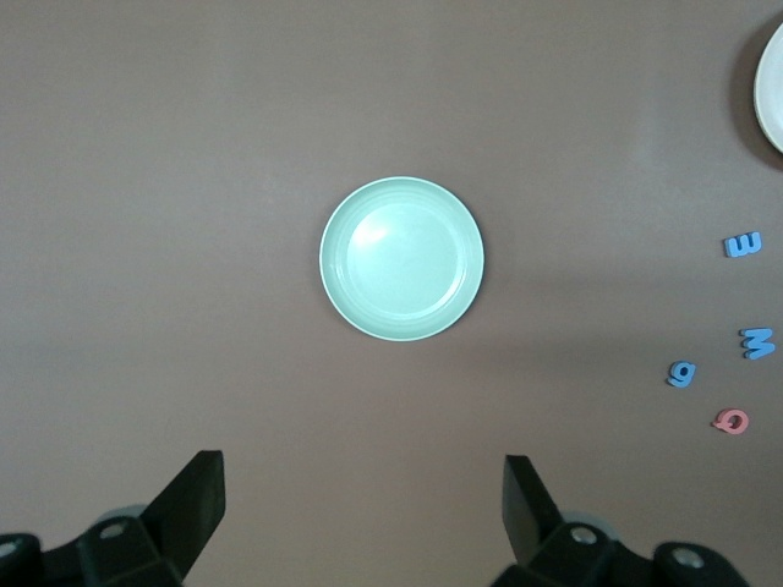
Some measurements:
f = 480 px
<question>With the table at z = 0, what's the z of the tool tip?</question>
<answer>~44.8 centimetres</answer>
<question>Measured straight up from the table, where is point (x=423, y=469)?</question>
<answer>~0.0 centimetres</answer>
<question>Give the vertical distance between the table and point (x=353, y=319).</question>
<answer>~2.1 centimetres</answer>
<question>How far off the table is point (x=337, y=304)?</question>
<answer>~2.3 centimetres</answer>
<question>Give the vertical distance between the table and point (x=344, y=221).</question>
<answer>~1.6 centimetres</answer>
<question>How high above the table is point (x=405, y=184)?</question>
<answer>~1.8 centimetres</answer>
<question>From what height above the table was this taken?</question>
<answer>~60.3 centimetres</answer>
